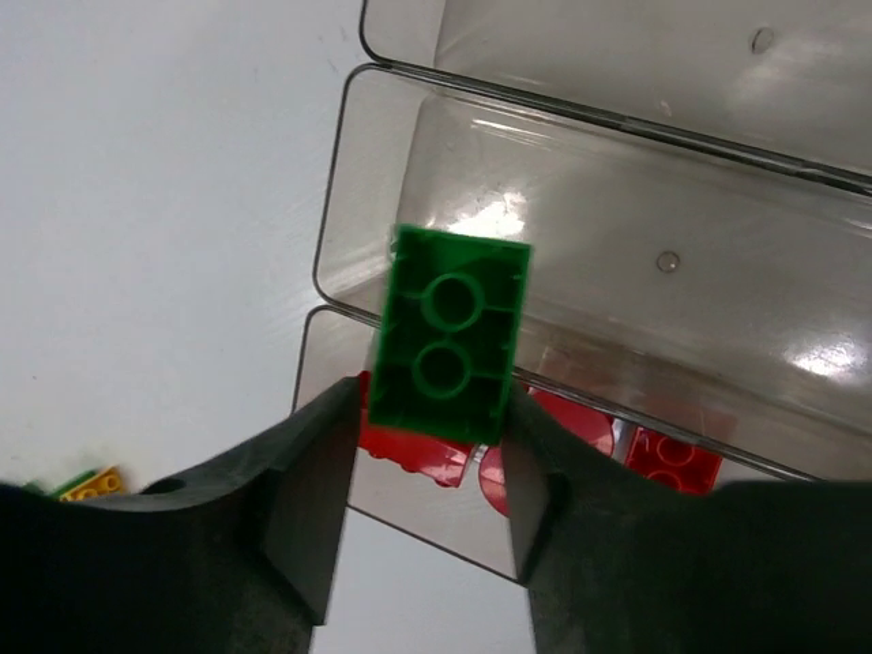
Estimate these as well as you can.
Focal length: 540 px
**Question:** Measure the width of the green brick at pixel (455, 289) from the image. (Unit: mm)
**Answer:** 34 mm.

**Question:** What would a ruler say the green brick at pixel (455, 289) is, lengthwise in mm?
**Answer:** 51 mm.

